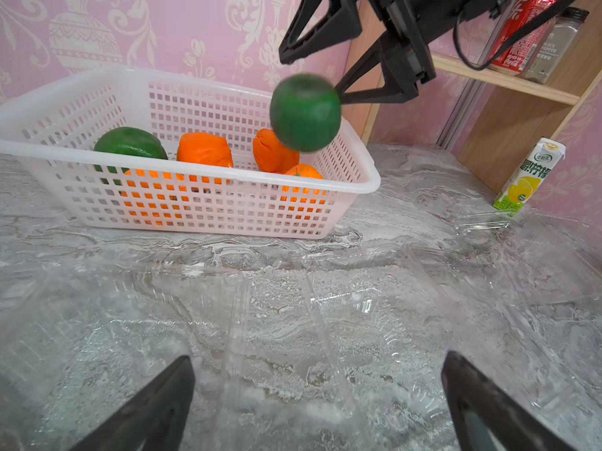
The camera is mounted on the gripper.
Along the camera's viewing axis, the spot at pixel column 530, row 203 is 62 centimeters out.
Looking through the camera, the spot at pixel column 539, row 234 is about 47 centimeters away.
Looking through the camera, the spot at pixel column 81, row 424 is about 18 centimeters away.
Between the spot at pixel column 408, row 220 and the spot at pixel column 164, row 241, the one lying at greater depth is the spot at pixel column 408, row 220.
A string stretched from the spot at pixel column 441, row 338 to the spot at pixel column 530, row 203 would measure 60 centimeters.
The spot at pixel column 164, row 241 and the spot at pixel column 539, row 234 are 64 centimeters apart.
